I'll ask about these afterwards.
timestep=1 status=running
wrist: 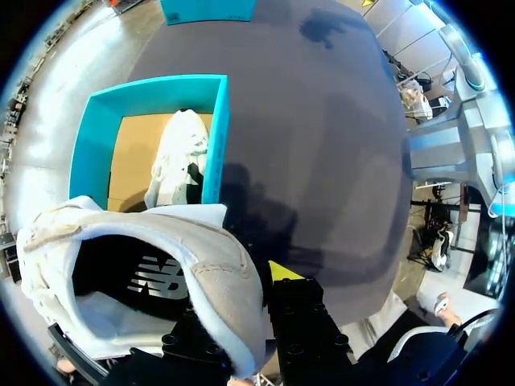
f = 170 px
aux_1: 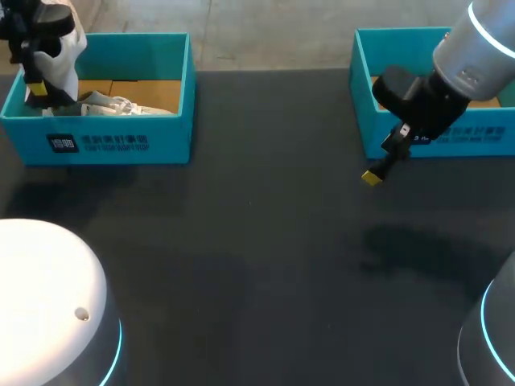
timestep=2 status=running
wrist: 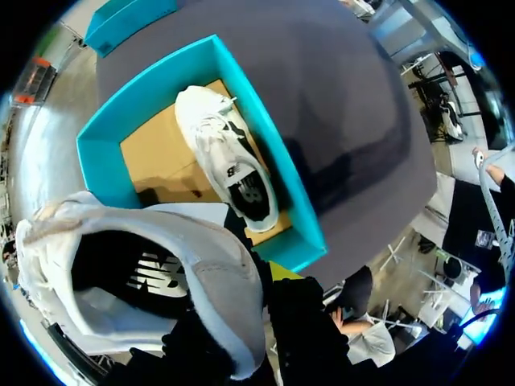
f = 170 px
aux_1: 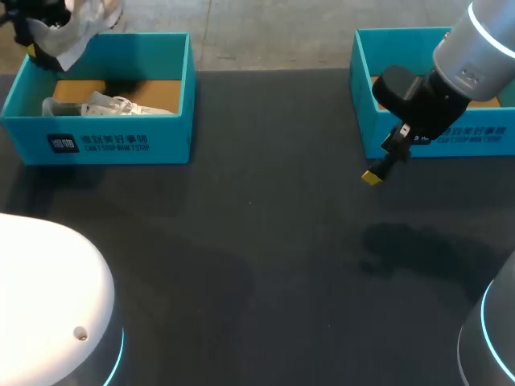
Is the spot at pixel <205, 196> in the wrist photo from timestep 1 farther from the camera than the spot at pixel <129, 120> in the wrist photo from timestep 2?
Nope
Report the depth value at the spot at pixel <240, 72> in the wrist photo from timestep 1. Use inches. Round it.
14
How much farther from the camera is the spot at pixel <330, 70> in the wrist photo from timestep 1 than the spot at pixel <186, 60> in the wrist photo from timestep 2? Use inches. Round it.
7
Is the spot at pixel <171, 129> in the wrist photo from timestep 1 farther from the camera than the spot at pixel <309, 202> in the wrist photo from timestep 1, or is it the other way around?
spot at pixel <309, 202> in the wrist photo from timestep 1
